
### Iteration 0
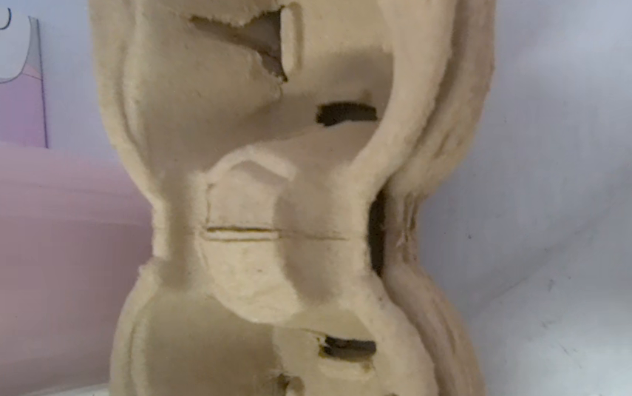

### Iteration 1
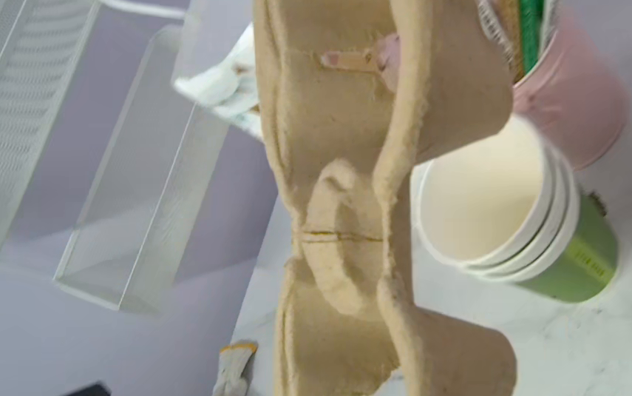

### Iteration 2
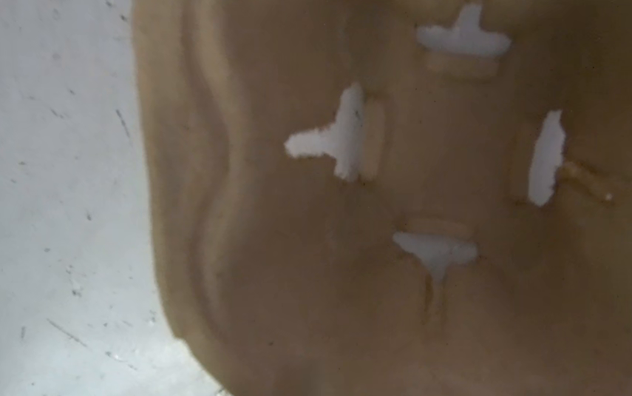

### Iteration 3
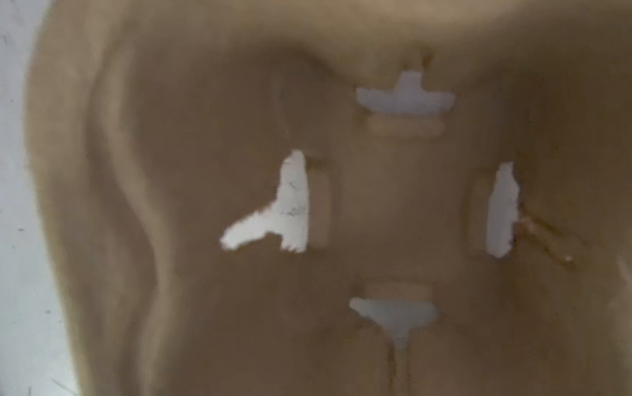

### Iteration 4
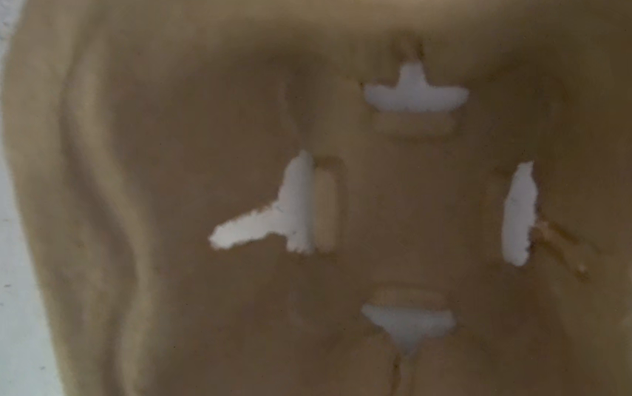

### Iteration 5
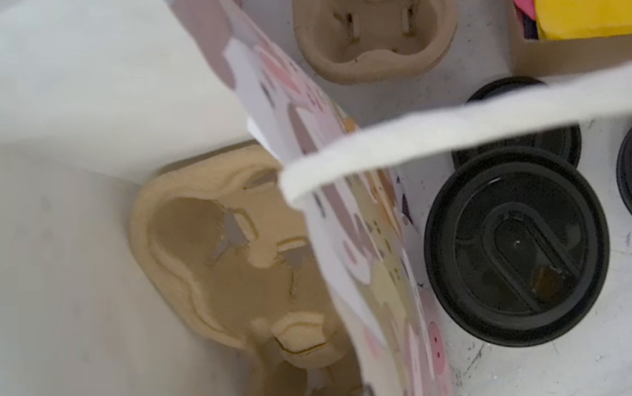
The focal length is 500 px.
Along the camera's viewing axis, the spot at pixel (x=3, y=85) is 0.138 metres out.
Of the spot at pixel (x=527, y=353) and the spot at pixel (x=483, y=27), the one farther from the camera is the spot at pixel (x=483, y=27).
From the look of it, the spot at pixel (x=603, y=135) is 0.322 metres from the camera.
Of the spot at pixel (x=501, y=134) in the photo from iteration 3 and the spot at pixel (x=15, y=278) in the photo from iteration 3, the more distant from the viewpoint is the spot at pixel (x=15, y=278) in the photo from iteration 3.
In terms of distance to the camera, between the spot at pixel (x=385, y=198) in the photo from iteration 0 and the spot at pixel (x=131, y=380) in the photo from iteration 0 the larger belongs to the spot at pixel (x=131, y=380) in the photo from iteration 0.
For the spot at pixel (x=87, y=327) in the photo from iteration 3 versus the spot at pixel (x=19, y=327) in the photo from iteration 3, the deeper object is the spot at pixel (x=19, y=327) in the photo from iteration 3.
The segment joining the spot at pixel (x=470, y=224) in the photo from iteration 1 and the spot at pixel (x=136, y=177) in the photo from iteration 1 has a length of 0.552 metres.
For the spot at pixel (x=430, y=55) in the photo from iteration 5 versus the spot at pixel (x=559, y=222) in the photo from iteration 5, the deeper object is the spot at pixel (x=430, y=55) in the photo from iteration 5.
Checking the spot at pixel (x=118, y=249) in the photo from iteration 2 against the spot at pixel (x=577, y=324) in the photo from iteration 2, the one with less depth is the spot at pixel (x=577, y=324) in the photo from iteration 2.
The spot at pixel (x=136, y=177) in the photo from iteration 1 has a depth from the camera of 0.727 metres.
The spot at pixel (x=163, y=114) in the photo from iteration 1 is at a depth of 0.745 metres.
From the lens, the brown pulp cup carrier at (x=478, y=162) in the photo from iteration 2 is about 0.121 metres away.
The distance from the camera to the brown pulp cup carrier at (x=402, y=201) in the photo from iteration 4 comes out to 0.108 metres.
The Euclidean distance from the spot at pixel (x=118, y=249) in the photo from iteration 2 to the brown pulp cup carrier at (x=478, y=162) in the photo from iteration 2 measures 0.099 metres.
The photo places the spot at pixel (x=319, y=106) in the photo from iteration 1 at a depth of 0.148 metres.
